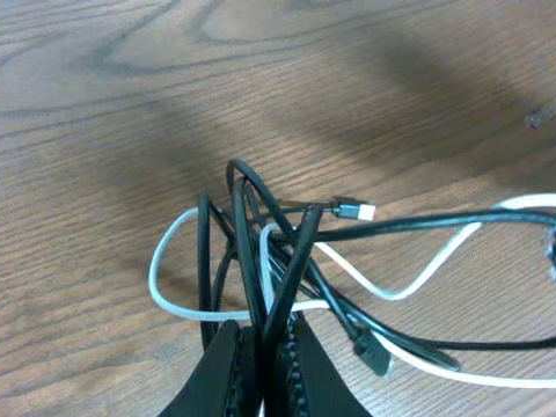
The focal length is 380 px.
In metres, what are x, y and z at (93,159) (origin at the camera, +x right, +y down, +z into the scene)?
(-0.148, -0.039, 0.295)

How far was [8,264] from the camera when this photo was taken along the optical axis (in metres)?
0.265

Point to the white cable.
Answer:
(154,286)

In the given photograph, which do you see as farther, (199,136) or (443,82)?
(443,82)

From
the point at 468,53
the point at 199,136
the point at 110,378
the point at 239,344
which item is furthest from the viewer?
the point at 468,53

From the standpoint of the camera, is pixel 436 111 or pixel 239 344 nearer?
pixel 239 344

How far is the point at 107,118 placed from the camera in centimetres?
30.6

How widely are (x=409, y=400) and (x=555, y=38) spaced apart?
0.396 metres

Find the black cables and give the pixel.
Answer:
[241,220]

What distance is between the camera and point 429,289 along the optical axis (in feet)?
1.010

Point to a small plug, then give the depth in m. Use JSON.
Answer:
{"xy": [357, 211], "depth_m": 0.312}

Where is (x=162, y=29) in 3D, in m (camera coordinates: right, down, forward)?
(-0.105, -0.162, 0.336)

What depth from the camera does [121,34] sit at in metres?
0.329

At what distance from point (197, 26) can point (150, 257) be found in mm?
215

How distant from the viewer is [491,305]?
312 mm

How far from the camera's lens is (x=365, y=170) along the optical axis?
1.076ft

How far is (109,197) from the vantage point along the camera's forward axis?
0.949 feet

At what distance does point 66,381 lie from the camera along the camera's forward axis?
251 mm

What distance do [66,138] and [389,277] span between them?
28.3 cm

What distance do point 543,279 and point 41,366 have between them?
0.400 metres
